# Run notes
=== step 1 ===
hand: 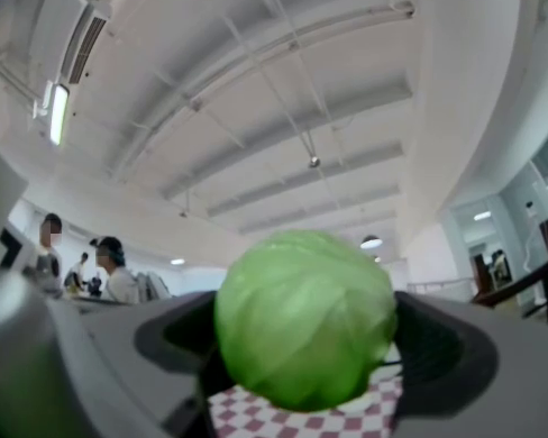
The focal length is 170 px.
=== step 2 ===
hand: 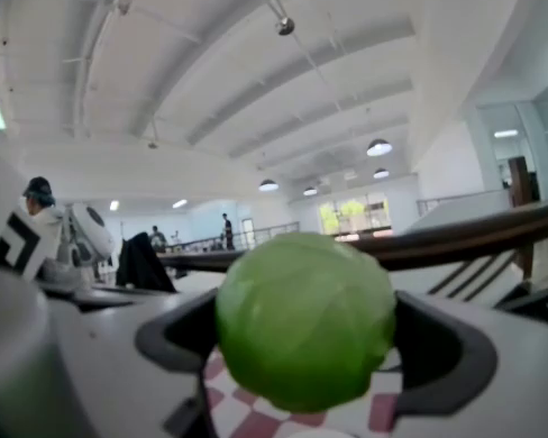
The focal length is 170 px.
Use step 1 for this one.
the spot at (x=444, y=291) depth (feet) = 4.2
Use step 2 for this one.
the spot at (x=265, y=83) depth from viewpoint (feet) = 8.3
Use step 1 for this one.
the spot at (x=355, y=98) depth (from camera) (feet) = 5.7
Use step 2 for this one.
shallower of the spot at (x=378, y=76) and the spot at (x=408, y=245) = spot at (x=408, y=245)
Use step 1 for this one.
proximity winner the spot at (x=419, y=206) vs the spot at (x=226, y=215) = spot at (x=419, y=206)
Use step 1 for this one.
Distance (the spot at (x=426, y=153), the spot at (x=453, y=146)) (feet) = 2.4
